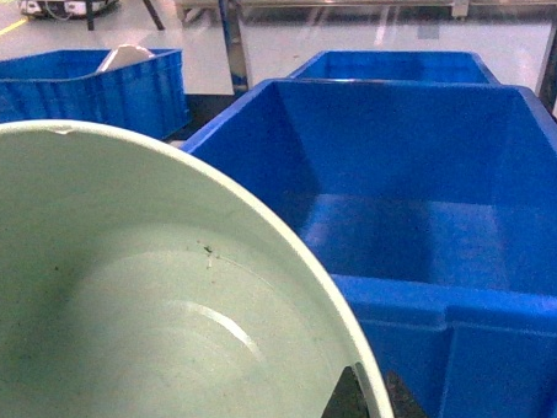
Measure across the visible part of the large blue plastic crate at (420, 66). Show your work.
Real size: about 33.2 cm
Edges: (305, 63), (487, 68)
Apparent size = sqrt((487 - 305)^2 + (68 - 63)^2) = 182 px
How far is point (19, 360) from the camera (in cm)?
11.7
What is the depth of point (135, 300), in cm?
11.5
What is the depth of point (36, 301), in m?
0.115
